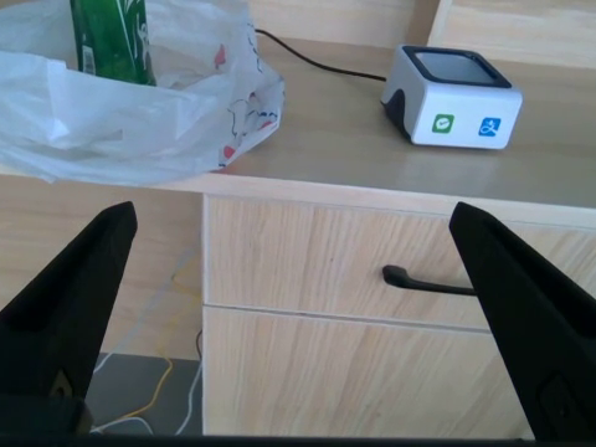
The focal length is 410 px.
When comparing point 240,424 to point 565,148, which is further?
point 240,424

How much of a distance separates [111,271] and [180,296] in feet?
3.092

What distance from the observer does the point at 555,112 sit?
0.474 metres

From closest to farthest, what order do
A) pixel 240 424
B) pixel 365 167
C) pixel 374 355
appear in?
pixel 365 167 < pixel 374 355 < pixel 240 424

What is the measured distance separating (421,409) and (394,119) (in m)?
0.366

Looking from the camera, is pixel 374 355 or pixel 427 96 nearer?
pixel 427 96

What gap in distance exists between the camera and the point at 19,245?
0.918 metres

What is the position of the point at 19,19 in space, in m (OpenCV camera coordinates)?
(-0.211, -0.155, 0.289)

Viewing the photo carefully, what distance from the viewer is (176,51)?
44.4 cm

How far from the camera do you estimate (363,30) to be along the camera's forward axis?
710mm

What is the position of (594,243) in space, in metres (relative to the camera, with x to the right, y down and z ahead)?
(0.249, 0.018, 0.360)

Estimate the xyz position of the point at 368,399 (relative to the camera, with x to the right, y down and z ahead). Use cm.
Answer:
(8.6, 22.1, 50.9)

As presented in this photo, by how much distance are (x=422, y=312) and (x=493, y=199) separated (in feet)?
0.458

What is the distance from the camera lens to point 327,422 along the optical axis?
0.541m

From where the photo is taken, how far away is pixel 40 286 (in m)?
0.081

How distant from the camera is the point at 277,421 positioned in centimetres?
53.9

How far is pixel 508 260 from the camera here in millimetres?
104

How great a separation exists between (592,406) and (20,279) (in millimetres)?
1200

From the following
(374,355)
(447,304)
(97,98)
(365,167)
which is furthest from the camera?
(374,355)

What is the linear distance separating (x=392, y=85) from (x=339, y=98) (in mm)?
57

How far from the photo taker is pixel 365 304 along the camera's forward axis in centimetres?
40.8

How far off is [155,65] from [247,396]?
41.1 centimetres
